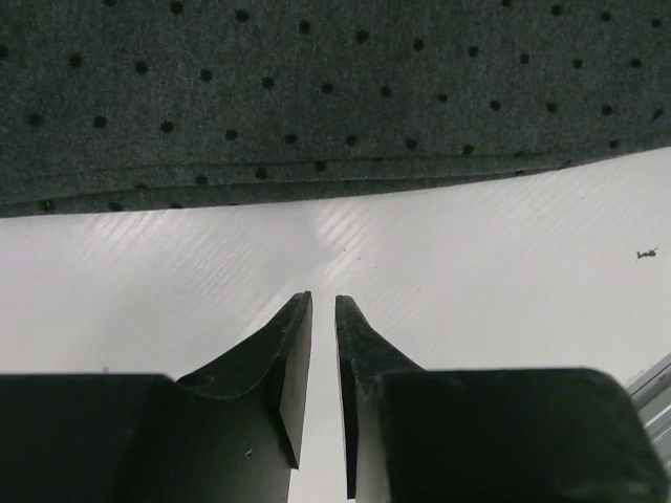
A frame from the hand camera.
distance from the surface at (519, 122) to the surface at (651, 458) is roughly 16.6 centimeters
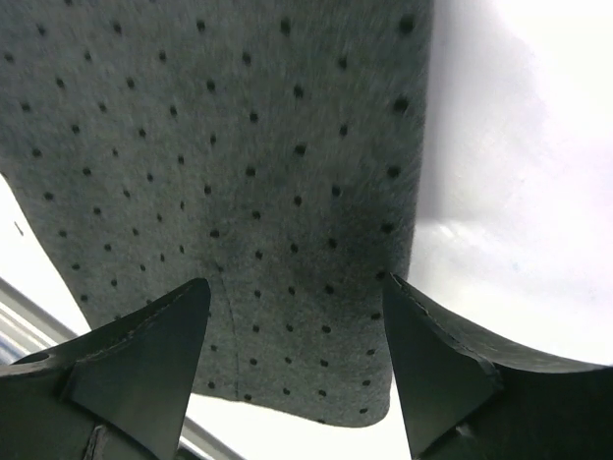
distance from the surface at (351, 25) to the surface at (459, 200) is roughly 7.8 centimeters
